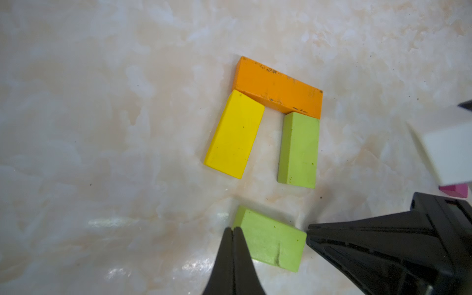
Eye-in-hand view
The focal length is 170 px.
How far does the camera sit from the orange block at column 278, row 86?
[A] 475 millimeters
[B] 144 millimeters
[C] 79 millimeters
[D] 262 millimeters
B
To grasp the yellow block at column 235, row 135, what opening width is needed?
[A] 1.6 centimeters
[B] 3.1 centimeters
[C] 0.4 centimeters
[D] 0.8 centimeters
B
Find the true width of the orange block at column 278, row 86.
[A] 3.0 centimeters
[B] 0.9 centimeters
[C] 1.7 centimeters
A
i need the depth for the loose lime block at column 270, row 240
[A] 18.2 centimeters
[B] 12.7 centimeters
B
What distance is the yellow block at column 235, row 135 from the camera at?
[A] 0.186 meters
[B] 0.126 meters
B
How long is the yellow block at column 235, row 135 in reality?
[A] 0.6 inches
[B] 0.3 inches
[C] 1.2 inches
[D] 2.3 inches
D
